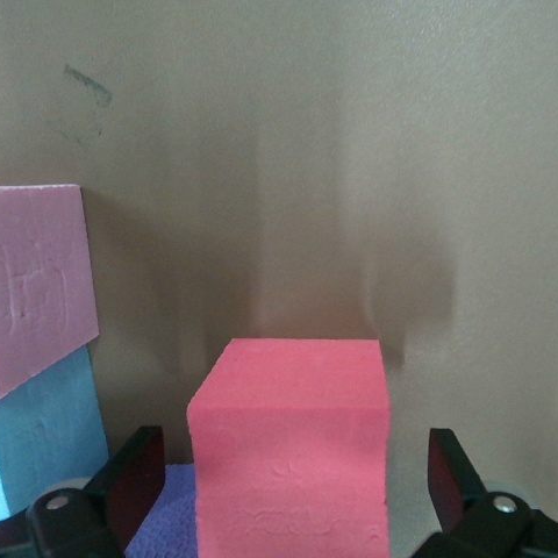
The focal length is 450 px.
Suppose the camera were aimed squarely at the red block at (292,446). Which way, right or left, should it pan to center the pink block at (13,292)?
left
With image rows numbered from the top starting at zero, is the row number of the pink block at (13,292) smaller than that of the red block at (292,446)?
yes
With a dark bar growing down from the image's top, would the red block at (292,446) stay uncovered longer than the pink block at (13,292)?
yes
Listing the pink block at (13,292) and the red block at (292,446) by position from left to right, someone accidentally reversed the order. Which ended up last, the pink block at (13,292) or the red block at (292,446)?
the pink block
